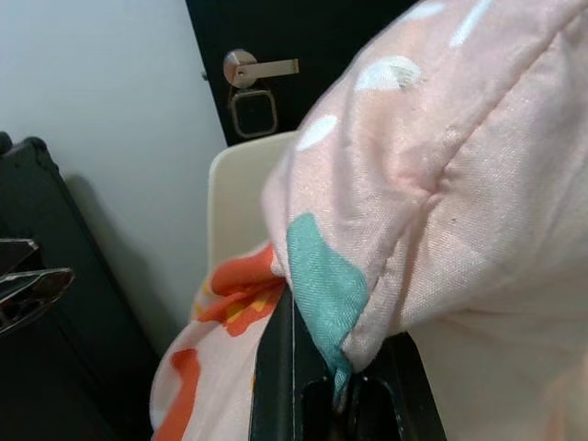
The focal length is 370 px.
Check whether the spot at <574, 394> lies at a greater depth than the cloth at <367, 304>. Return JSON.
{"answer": true}
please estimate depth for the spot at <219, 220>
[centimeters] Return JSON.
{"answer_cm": 67.3}
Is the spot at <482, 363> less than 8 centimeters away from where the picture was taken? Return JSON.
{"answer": false}
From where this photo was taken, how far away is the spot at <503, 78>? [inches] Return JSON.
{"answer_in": 2.6}
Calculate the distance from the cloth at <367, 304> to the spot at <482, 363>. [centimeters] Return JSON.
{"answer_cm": 7.0}
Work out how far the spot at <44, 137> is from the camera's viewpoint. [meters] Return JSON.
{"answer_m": 0.809}
